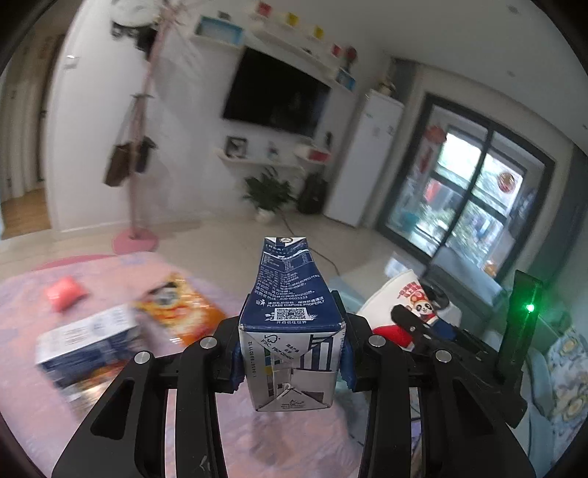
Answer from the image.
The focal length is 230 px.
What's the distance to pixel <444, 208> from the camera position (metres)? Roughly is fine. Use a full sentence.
The range from the camera to pixel <444, 208> is 2.9 metres.

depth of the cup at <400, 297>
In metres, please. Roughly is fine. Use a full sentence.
The distance between the lens and the cup at <400, 297> is 0.2 metres.

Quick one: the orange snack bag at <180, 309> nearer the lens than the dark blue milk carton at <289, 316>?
No

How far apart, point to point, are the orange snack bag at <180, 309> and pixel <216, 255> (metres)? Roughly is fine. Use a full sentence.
A string stretched from the orange snack bag at <180, 309> to pixel <216, 255> would measure 1.4 metres.

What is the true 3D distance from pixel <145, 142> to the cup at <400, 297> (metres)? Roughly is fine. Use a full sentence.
The estimated distance from the cup at <400, 297> to pixel <145, 142> is 1.4 metres.

